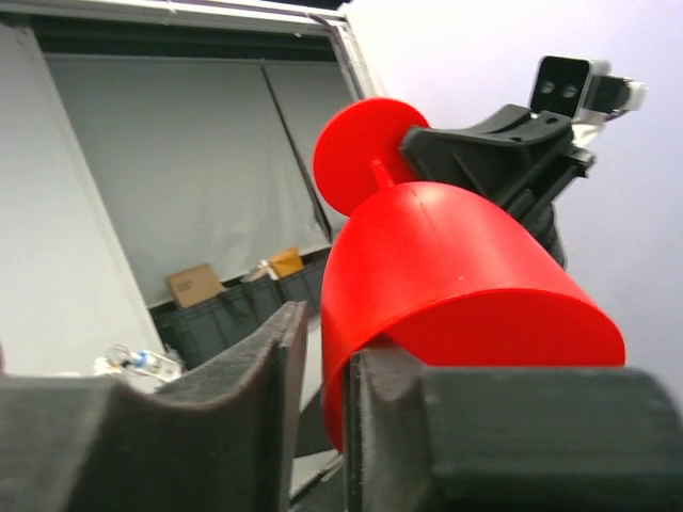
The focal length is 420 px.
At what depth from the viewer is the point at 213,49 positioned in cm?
285.3

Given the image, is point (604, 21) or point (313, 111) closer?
point (604, 21)

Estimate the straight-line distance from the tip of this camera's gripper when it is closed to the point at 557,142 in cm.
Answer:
20.7

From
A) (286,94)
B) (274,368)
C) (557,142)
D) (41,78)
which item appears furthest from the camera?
(286,94)

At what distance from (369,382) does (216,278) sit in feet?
8.302

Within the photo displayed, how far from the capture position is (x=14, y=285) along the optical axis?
1736 mm

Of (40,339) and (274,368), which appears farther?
(40,339)

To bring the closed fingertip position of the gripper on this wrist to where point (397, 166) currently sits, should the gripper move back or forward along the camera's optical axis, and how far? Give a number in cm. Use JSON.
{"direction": "forward", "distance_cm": 9.4}

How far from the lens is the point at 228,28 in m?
0.609

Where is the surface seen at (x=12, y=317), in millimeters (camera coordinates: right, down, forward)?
(-1357, 236, 1707)

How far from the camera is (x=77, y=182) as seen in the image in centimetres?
198.4

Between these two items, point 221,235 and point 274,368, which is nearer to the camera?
point 274,368

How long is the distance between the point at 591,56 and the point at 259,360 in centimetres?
62.5

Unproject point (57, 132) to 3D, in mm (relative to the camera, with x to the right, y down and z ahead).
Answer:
(-1359, -606, 1979)

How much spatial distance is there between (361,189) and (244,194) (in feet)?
8.859

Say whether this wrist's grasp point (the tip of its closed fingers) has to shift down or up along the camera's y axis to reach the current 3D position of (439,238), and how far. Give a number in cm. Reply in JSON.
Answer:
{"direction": "up", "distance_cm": 2.2}

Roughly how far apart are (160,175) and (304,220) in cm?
104.1

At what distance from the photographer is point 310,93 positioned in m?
3.425

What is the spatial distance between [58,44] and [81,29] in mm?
153

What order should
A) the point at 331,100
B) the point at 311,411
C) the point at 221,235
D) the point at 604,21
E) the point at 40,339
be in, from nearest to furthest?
1. the point at 604,21
2. the point at 311,411
3. the point at 40,339
4. the point at 221,235
5. the point at 331,100

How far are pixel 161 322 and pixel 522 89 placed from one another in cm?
206.5

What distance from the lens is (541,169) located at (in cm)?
26.6

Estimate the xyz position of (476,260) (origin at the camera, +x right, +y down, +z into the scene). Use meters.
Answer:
(0.031, 0.000, 0.098)

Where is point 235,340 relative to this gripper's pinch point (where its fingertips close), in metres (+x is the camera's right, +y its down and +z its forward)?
(-0.590, 0.435, 2.195)

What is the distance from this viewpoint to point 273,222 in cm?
293.5

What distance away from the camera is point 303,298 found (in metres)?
2.733

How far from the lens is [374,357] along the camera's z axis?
8.9cm
